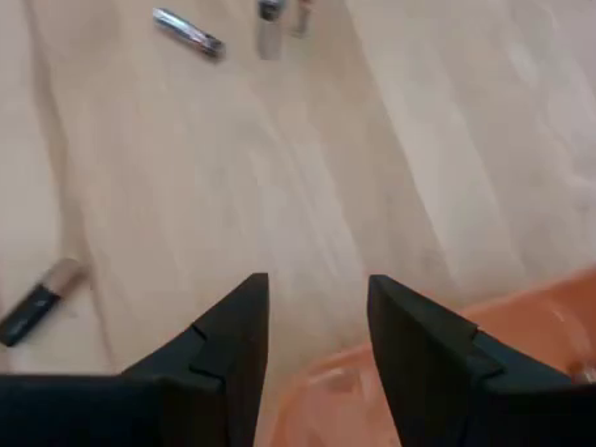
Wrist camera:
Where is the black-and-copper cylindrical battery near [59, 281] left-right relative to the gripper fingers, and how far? left: 121 millimeters
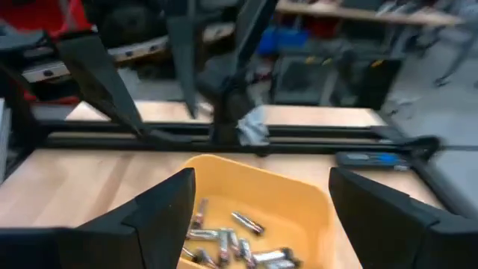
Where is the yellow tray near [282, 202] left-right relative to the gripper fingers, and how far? right: 46 millimeters
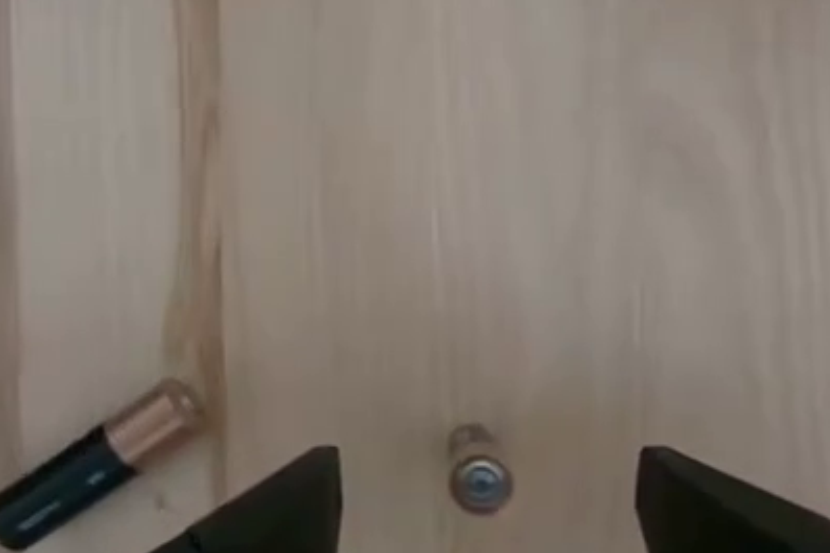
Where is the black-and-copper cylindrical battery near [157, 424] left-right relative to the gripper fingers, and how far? left: 69 millimeters
